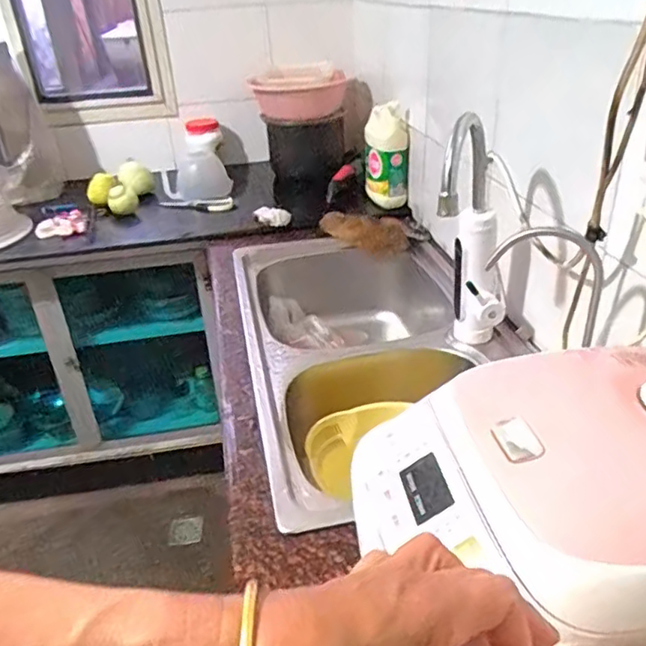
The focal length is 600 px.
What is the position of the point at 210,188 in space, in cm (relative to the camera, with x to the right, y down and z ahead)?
(-30.4, -36.2, 161.5)

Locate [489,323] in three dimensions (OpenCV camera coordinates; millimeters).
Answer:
(250, 1, 898)

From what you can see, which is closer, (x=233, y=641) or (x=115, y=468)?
(x=233, y=641)

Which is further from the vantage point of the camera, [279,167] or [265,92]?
[279,167]

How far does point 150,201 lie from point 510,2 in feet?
3.421

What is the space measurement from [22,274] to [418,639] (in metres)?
1.522

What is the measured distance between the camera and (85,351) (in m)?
1.739

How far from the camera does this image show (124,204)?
1610 mm

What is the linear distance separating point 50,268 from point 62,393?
0.486 metres

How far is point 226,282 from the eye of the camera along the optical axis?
47.27 inches

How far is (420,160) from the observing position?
4.542 feet

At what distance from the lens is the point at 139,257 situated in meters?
1.523

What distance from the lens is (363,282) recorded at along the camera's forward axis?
1.381 m

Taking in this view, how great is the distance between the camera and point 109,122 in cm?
191.6

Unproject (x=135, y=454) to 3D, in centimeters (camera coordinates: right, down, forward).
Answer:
(-56.4, 39.5, 180.3)

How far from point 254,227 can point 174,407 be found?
2.484ft

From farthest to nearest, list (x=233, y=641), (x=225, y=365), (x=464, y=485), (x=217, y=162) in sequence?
(x=217, y=162) > (x=225, y=365) > (x=464, y=485) > (x=233, y=641)

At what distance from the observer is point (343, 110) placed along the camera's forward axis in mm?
1698

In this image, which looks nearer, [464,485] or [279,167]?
[464,485]

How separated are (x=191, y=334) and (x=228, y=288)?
2.098ft

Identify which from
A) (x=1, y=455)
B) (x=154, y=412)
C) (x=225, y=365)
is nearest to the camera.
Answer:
(x=225, y=365)

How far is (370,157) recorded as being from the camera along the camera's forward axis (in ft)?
4.801

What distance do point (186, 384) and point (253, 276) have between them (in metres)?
0.718
